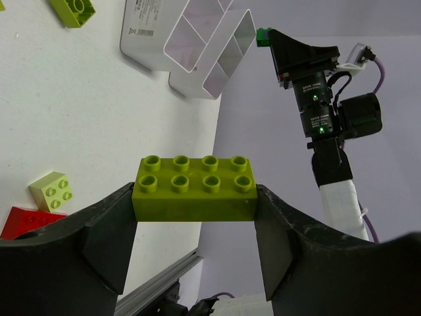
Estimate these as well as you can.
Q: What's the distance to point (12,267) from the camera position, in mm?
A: Estimated at 51 mm.
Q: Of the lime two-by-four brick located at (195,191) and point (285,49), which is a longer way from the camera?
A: point (285,49)
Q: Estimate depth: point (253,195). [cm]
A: Maybe 12.7 cm.
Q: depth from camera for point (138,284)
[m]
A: Its depth is about 0.506 m.
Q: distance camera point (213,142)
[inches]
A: I'd say 31.5 in.
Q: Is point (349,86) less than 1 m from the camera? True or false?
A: true
